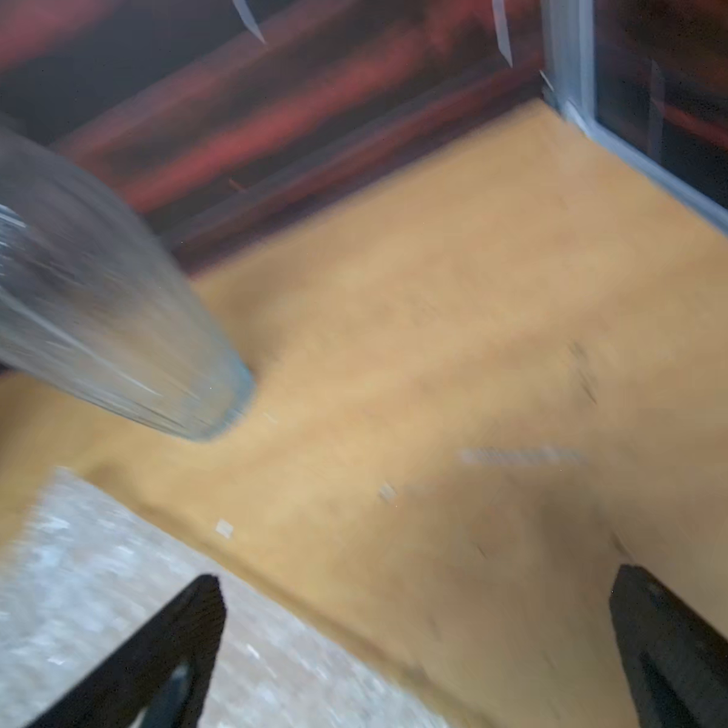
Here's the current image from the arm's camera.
(1) How far away is the bubble wrap near 94,569 from the hand's fingertips?
Solution: The Euclidean distance from the gripper fingertips to the bubble wrap near 94,569 is 11.4 inches.
